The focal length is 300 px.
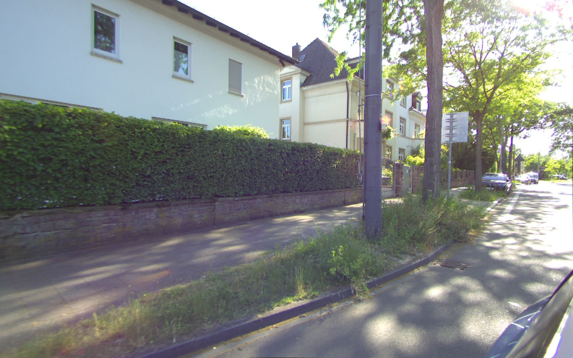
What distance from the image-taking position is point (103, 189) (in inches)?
196

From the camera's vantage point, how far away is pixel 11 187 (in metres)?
4.15

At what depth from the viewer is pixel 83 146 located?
4.65 m

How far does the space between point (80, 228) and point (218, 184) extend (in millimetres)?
2863

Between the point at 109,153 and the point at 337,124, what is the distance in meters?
19.6

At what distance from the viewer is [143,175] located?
5.72 meters

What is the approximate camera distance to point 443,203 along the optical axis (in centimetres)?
821

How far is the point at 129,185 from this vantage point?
5.37 meters

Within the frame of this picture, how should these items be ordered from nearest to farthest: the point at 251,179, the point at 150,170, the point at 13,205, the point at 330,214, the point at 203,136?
the point at 13,205 → the point at 150,170 → the point at 203,136 → the point at 251,179 → the point at 330,214

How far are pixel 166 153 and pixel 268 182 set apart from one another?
306 centimetres

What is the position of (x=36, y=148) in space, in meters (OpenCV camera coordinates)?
(-3.56, -0.37, 4.28)

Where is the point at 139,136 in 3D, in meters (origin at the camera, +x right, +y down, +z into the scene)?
(-2.62, -0.70, 5.44)

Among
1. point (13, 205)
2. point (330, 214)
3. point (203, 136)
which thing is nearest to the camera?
point (13, 205)

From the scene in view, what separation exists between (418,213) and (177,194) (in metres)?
5.36

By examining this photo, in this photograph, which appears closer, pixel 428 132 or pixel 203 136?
pixel 203 136

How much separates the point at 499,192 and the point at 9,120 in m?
23.6

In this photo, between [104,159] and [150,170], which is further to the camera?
[150,170]

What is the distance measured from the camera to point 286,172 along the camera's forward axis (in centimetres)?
871

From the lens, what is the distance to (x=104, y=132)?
4949 mm

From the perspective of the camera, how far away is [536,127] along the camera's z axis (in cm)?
4178

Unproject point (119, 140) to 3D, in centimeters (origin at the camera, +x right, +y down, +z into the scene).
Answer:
(-279, -58, 507)

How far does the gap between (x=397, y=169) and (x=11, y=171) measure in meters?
15.7
